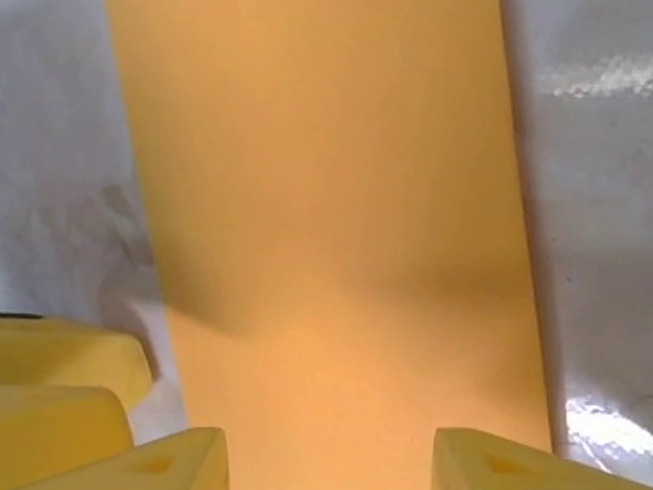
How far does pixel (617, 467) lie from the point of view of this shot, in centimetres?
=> 10.3 centimetres
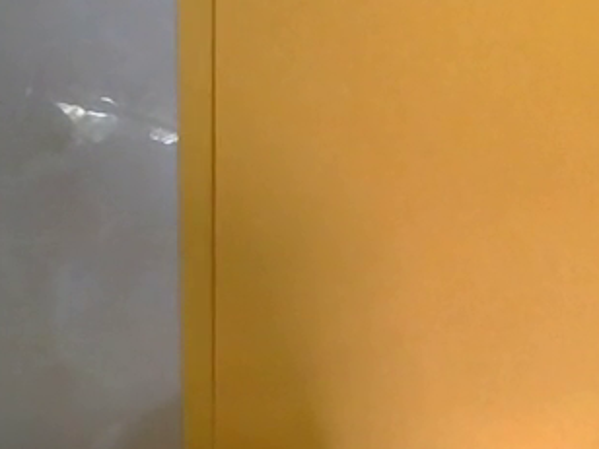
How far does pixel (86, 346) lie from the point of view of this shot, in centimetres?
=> 7.3 centimetres
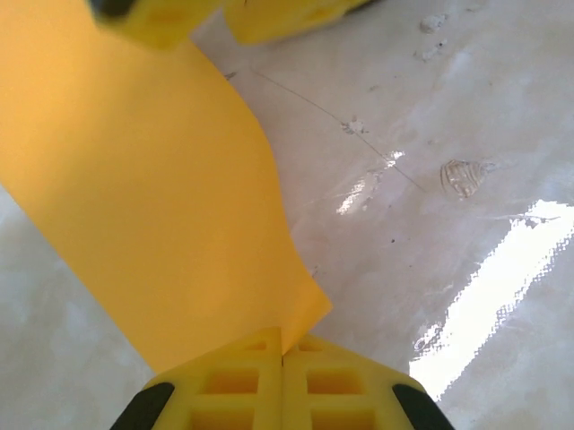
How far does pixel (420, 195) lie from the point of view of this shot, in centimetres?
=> 12.3 centimetres
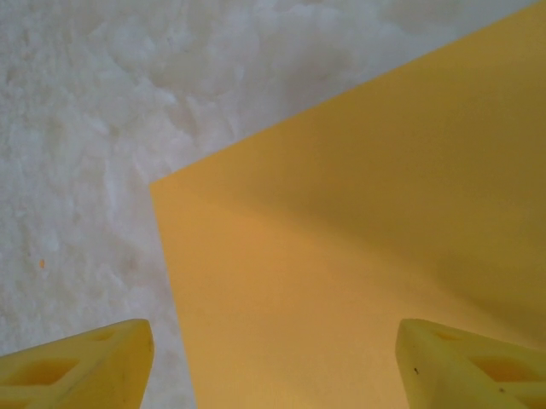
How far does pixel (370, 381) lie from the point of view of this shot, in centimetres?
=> 12.5 centimetres
